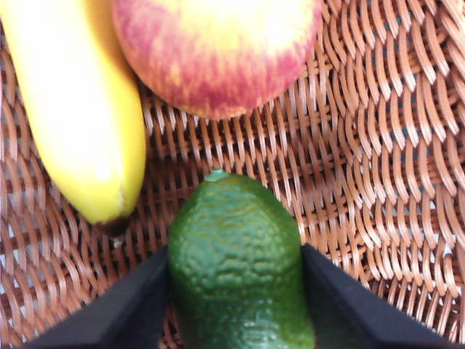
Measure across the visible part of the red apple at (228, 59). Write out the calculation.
Actual size: about 5.9 cm
Edge pixels: (128, 59), (306, 59)
Apparent size = 306 - 128 = 178 px
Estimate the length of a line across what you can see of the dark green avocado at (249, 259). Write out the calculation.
Actual size: about 4.2 cm
Edge pixels: (168, 265), (302, 256)
Apparent size = sqrt((302 - 168)^2 + (265 - 256)^2) = 134 px
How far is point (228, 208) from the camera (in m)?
0.10
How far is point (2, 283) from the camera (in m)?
0.13
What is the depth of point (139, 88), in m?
0.16
